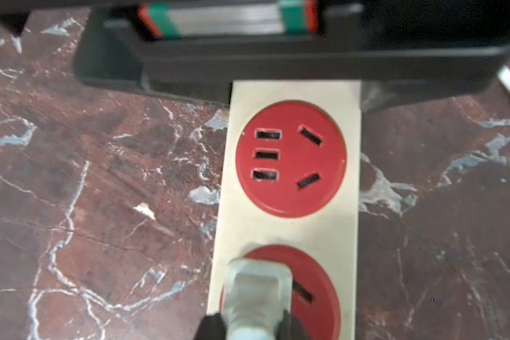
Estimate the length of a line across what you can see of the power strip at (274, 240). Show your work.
Actual span ≈ 4.5 cm
Opposite edges: (214, 239), (356, 243)
Apparent span = √((356 − 214)² + (243 − 239)²) = 142 px
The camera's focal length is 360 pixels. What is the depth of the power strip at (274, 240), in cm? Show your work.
Distance from the camera = focal length × actual span / apparent span = 360 × 4.5 / 142 = 11.4 cm
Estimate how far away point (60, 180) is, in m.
0.161
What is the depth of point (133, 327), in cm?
14.5
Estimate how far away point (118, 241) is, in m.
0.153
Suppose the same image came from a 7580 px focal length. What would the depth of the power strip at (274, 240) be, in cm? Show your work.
Distance from the camera = focal length × actual span / apparent span = 7580 × 4.5 / 142 = 240.2 cm
